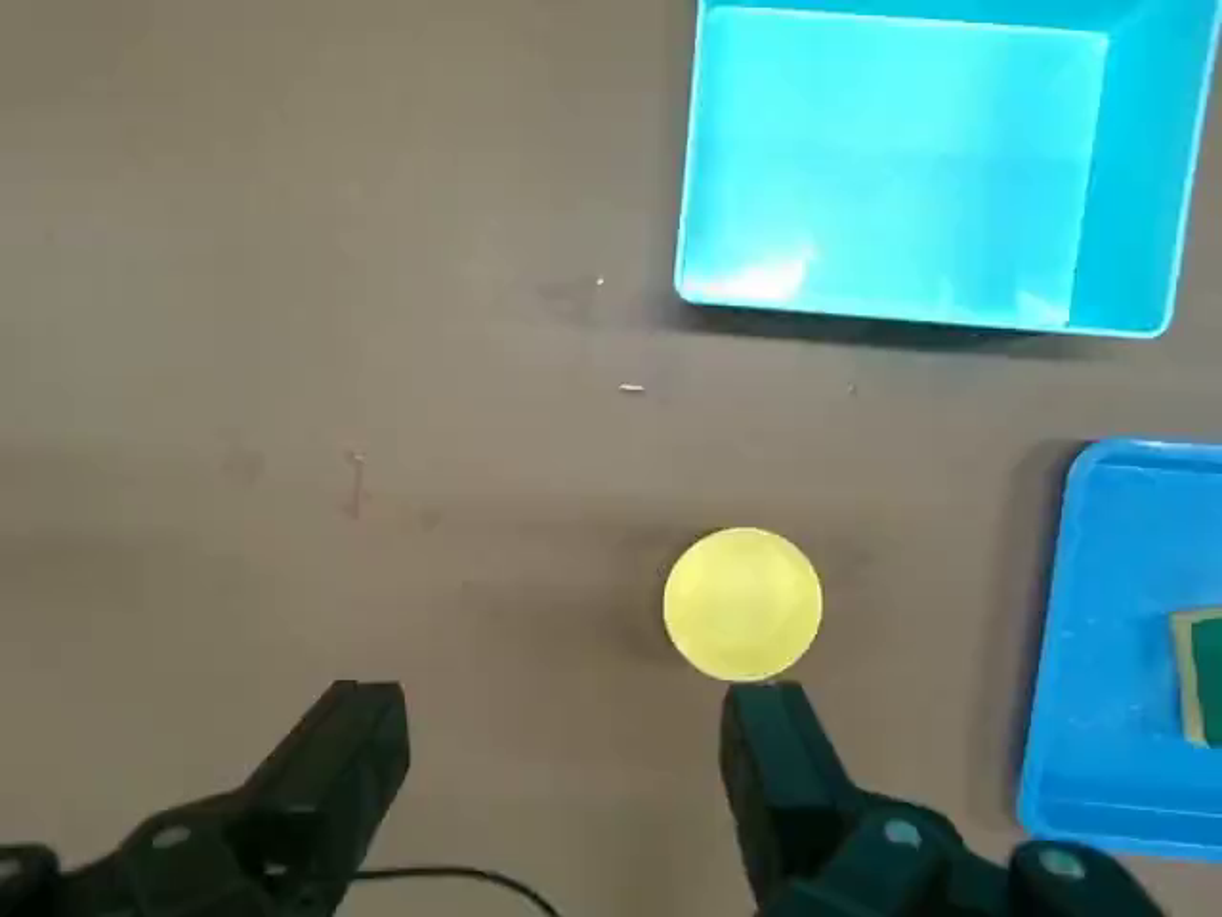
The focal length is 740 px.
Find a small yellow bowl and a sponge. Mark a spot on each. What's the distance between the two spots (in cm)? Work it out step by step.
Small yellow bowl: at (745, 593), depth ≈ 57.9 cm
Sponge: at (1194, 629), depth ≈ 57.4 cm
Gap across the image ≈ 35.3 cm
Depth gap = 57.9 − 57.4 = 0.5 cm
Straight-line distance = √(gap across the image² + depth gap²) = √(35.3² + 0.5²) = 35.3 cm
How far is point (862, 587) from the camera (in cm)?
59.7
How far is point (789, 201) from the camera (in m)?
0.562
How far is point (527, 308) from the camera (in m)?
0.579
